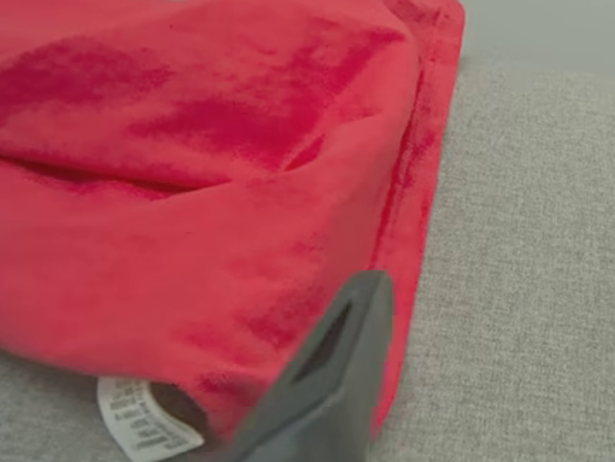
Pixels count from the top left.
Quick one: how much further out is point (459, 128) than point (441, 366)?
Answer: approx. 10.5 centimeters
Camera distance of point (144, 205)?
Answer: approx. 22.1 centimeters
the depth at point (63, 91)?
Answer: approx. 25.4 centimeters
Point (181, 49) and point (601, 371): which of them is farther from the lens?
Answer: point (181, 49)
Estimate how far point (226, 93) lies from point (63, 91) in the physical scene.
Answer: approx. 5.0 centimeters
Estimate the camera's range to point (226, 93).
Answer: approx. 25.5 centimeters
